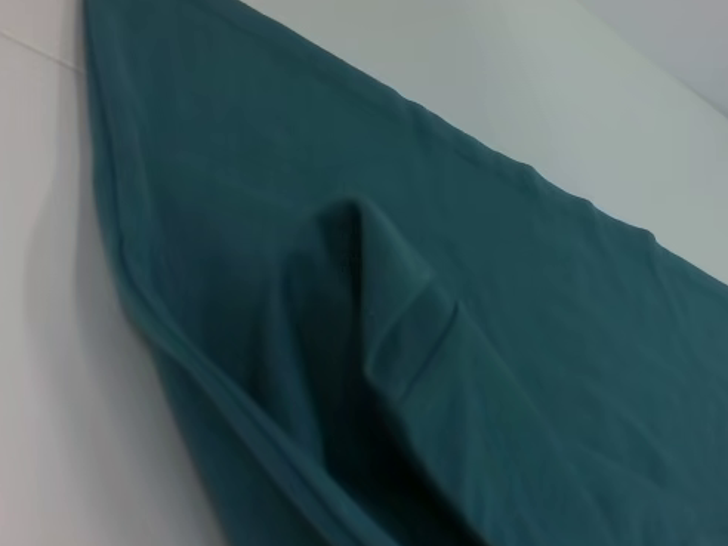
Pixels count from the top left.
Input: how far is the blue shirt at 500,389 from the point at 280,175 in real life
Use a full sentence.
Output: As the crow flies, the point at 280,175 to the blue shirt at 500,389 is 119 mm.
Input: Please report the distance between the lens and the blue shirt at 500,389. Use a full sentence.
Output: The depth of the blue shirt at 500,389 is 329 mm.
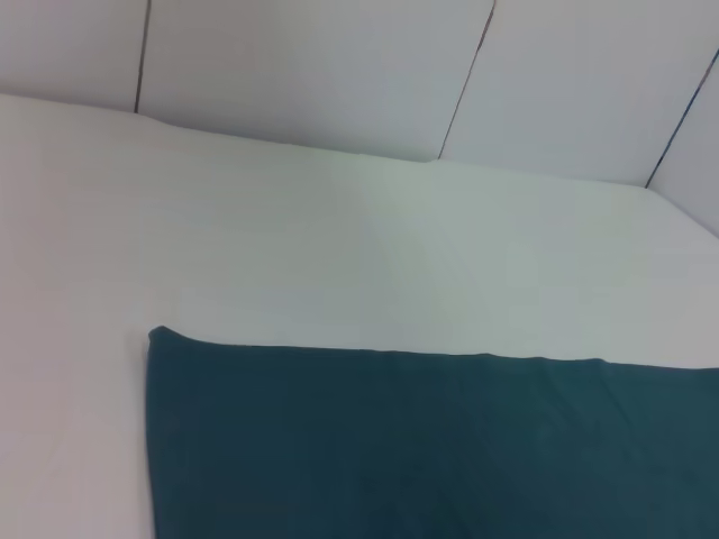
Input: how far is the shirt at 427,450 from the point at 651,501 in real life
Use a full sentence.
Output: As the crow flies, the point at 651,501 to the shirt at 427,450 is 159 mm.
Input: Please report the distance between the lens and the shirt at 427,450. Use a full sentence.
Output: The depth of the shirt at 427,450 is 450 mm.
